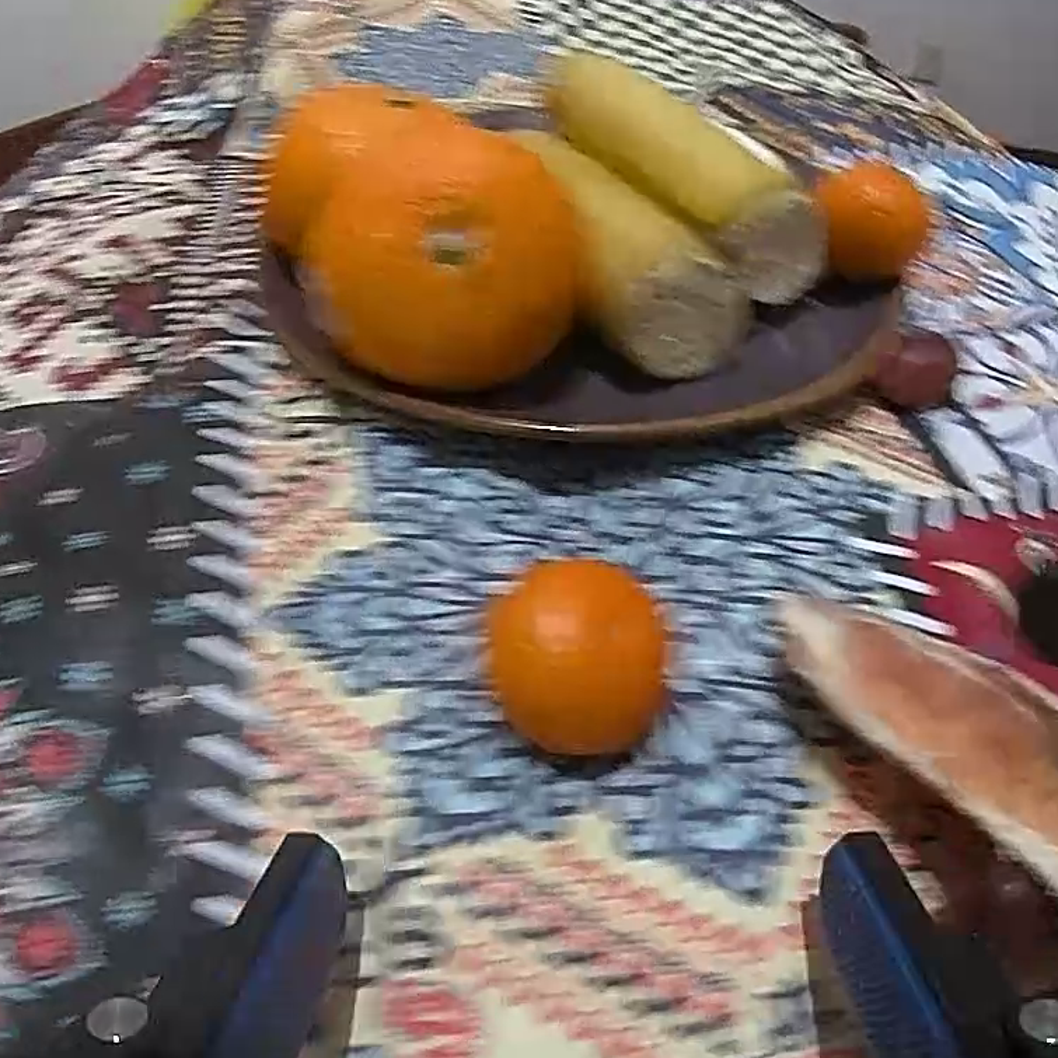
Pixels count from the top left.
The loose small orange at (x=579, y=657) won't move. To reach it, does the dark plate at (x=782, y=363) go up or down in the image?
Down
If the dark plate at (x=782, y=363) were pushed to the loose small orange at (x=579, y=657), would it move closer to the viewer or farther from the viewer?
Closer
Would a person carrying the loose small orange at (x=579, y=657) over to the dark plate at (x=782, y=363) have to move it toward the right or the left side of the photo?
Right
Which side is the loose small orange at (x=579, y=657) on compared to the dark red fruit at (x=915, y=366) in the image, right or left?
Left
